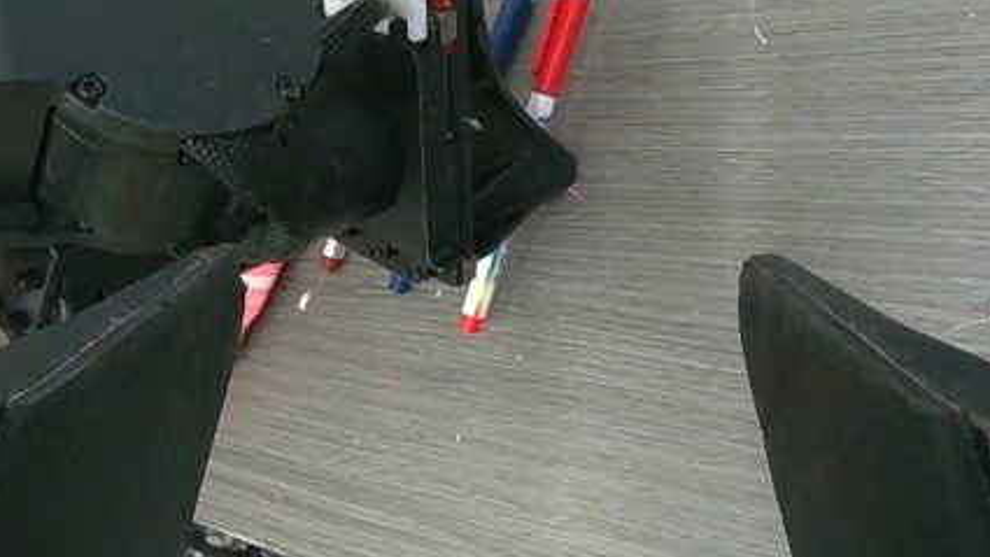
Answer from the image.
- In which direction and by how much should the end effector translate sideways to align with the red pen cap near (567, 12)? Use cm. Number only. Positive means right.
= 2.9
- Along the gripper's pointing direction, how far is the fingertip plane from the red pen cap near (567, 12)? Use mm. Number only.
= 199
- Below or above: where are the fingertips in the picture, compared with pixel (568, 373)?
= above
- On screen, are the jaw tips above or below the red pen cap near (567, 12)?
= below
